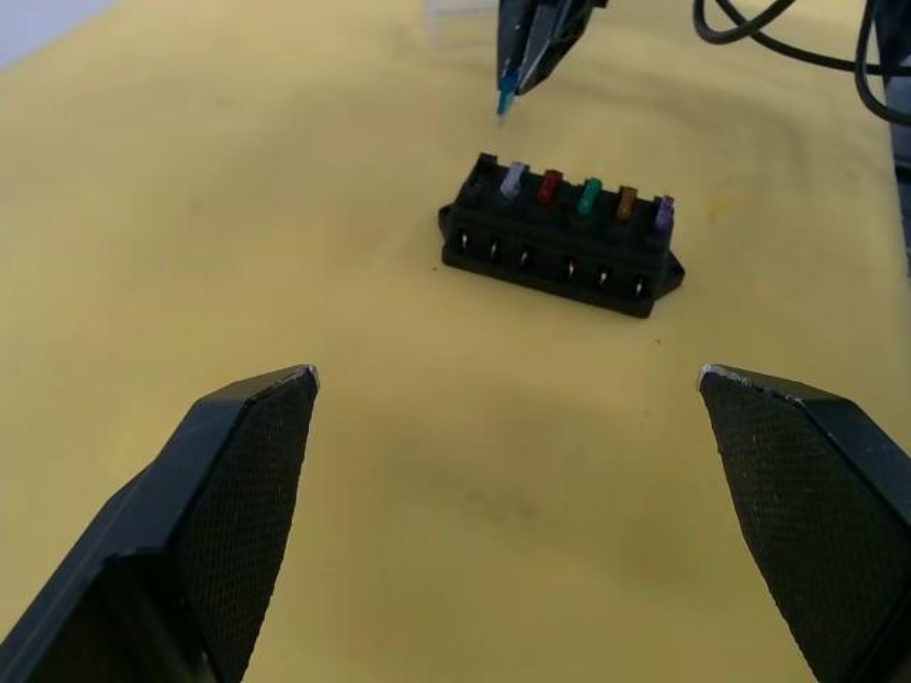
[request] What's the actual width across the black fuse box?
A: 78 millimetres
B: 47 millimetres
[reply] B
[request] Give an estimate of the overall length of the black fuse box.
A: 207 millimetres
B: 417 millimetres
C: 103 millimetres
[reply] C
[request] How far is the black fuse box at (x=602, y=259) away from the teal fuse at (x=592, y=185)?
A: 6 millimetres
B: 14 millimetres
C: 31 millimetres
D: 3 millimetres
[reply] C
